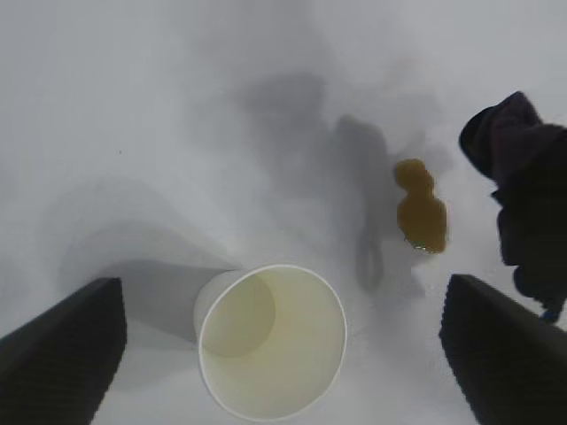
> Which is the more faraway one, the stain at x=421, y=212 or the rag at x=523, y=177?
stain
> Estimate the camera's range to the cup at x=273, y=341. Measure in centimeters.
26.6
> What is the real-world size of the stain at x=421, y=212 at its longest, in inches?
2.4
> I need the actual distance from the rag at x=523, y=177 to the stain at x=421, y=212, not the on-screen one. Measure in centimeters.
12.0
